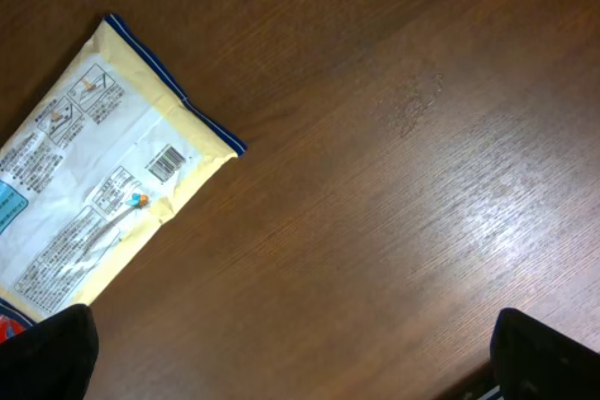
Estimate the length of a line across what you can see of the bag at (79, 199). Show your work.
Actual size ≈ 12.4 cm
Edge pixels: (14, 134), (135, 255)
Apparent size = √((135 - 14)² + (255 - 134)²) = 171 px
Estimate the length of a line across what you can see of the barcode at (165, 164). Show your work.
Actual size ≈ 2.4 cm
Edge pixels: (156, 175), (177, 152)
Apparent size = √((177 - 156)² + (175 - 152)²) = 31 px
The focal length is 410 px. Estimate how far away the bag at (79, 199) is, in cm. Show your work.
Distance = focal length · actual size / apparent size = 410 · 12.4 / 171 = 29.7 cm
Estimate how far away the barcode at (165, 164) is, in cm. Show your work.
Distance = focal length · actual size / apparent size = 410 · 2.4 / 31 = 31.7 cm
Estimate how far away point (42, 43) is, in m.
0.307
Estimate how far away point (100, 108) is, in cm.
29.3
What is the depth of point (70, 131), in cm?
29.5
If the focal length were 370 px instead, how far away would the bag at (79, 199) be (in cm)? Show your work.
Distance = focal length · actual size / apparent size = 370 · 12.4 / 171 = 26.8 cm
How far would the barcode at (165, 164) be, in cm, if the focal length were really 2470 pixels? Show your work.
Distance = focal length · actual size / apparent size = 2470 · 2.4 / 31 = 191.2 cm
